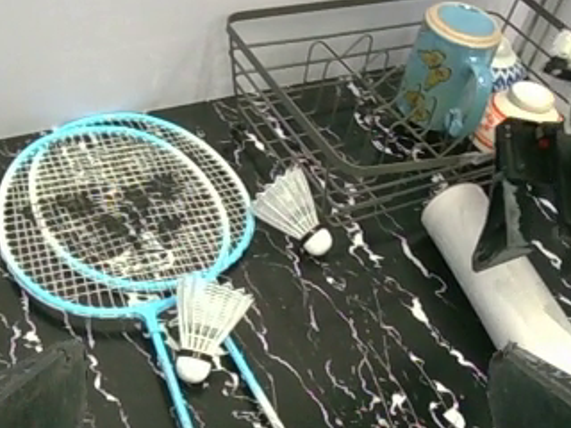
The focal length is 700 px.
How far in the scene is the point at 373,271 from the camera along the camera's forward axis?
65.2 cm

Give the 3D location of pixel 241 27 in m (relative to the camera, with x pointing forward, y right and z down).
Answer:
(0.755, -0.046, -0.196)

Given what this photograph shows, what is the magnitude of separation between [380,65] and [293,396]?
19.92 inches

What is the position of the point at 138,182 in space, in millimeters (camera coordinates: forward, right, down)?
(676, -141, -29)

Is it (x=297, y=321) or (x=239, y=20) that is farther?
(x=239, y=20)

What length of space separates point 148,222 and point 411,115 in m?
0.326

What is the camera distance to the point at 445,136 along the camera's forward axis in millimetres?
787

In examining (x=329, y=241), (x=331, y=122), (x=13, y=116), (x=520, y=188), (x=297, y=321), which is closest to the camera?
(x=520, y=188)

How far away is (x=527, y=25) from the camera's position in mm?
987

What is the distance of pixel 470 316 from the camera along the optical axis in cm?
63.1

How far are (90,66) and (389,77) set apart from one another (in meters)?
0.384

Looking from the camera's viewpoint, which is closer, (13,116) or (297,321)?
(297,321)

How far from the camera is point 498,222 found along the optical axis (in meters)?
0.532

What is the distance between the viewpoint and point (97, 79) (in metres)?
0.713

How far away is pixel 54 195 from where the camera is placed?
64.5 cm

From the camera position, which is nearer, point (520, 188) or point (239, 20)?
point (520, 188)

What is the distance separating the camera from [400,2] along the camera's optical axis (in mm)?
847

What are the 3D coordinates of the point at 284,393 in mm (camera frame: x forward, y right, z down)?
(541, -1, 142)

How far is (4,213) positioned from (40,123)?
13.3 centimetres

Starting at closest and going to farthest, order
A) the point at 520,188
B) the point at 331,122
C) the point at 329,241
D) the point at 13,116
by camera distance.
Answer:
1. the point at 520,188
2. the point at 329,241
3. the point at 13,116
4. the point at 331,122

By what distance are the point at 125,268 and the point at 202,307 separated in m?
0.105

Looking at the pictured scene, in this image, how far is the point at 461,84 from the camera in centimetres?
73.2

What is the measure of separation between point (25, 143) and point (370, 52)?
0.424 m
